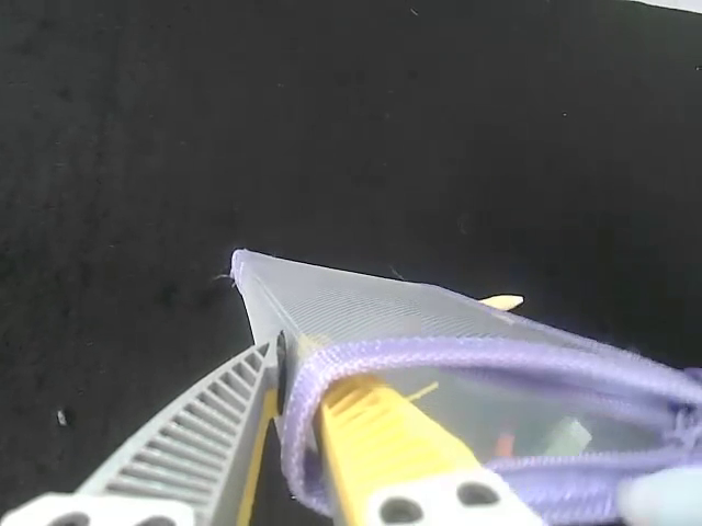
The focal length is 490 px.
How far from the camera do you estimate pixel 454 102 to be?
1.240 ft

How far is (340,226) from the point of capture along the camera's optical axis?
0.345 m

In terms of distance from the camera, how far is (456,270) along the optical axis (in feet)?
1.118

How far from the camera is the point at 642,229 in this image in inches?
13.99

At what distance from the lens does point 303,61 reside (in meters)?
0.380

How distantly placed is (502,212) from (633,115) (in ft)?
0.447

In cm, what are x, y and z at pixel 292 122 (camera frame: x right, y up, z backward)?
(-4.4, 10.6, -36.6)

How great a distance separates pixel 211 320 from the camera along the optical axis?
322mm

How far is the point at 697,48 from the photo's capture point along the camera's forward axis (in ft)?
1.302

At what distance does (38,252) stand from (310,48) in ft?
0.795

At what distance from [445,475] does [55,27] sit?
0.426 m

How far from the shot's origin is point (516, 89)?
15.11 inches

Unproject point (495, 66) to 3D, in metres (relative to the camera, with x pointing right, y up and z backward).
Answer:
(0.112, 0.155, -0.388)

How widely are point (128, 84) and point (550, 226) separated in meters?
0.322

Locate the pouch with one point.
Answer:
(440,317)
